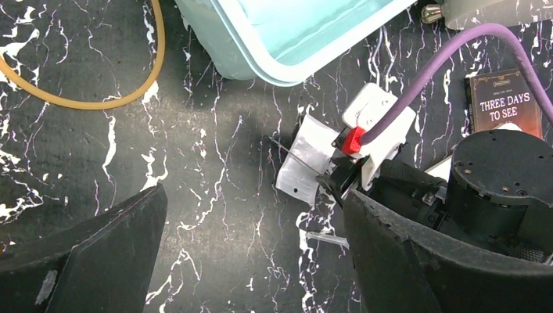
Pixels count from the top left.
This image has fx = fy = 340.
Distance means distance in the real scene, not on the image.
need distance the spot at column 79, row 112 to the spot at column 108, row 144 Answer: Roughly 40 millimeters in a straight line.
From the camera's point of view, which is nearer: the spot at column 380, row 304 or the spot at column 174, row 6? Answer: The spot at column 380, row 304 is nearer.
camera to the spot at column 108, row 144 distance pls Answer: Its depth is about 322 millimeters.
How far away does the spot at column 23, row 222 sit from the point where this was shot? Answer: Approximately 293 millimeters.
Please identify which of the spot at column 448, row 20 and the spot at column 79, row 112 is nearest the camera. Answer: The spot at column 79, row 112 sits closer.
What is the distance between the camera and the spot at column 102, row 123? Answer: It's roughly 318 millimeters from the lens.
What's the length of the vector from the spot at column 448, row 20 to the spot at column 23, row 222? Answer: Best guess: 540 millimeters.
